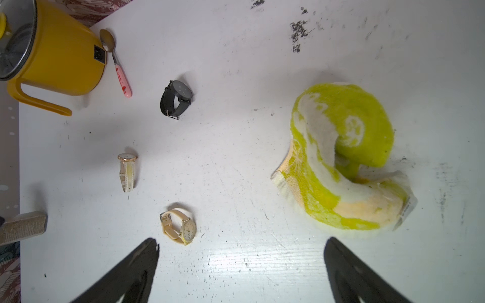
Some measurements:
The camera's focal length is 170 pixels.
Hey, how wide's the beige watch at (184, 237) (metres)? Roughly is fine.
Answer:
Close to 0.05 metres.
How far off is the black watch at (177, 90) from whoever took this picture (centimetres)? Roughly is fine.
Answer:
Close to 29 centimetres.
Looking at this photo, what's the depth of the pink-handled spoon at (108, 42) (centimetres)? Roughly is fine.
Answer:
39 centimetres or so.
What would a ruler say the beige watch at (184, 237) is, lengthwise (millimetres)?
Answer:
Probably 76 millimetres.
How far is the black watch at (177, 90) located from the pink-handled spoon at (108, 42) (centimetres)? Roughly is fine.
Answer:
I get 26 centimetres.
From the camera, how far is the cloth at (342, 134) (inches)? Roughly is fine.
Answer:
Somewhere near 5 inches.
